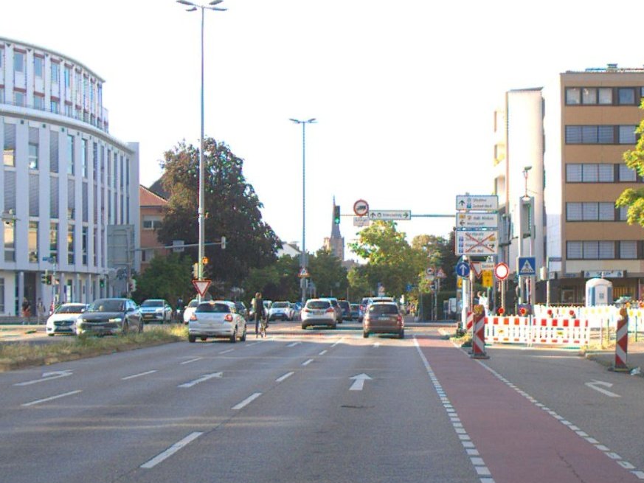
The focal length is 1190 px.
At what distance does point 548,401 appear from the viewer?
1883cm

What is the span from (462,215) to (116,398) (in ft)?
122

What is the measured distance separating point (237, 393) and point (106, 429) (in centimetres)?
551

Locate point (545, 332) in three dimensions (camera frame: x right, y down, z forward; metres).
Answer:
(8.11, 3.17, 42.83)

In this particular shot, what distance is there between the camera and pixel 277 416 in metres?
15.9

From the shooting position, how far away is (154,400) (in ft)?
59.8

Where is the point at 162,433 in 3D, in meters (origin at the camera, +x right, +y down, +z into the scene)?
(-1.84, 2.11, 13.81)

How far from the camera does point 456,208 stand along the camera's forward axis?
54353 mm

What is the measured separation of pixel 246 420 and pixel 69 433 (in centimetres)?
247

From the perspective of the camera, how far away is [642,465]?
36.9 feet

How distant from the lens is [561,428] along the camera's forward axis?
14.6 meters

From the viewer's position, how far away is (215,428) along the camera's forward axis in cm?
1432

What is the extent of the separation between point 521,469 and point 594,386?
1211 cm

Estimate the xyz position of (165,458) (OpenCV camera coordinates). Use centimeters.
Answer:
(-152, 202, 1163)

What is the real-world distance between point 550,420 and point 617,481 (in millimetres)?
5311

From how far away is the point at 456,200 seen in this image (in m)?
54.0

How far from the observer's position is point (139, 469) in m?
10.9

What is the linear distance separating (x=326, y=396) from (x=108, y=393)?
3.63 m
